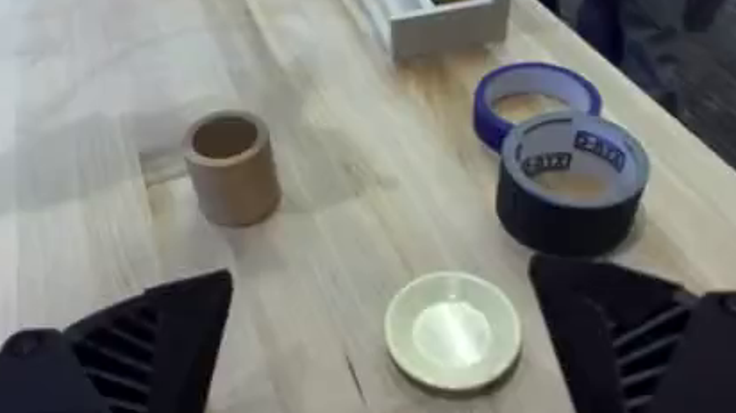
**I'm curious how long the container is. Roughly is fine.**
Probably 0.08m.

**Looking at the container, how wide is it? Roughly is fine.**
About 0.05m, judging by the image.

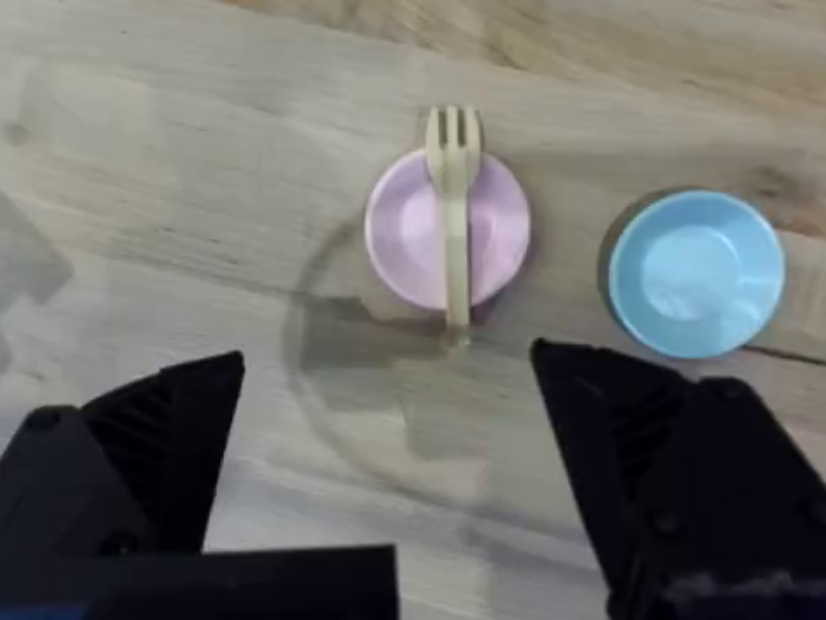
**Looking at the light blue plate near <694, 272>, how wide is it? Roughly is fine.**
About 0.08m, judging by the image.

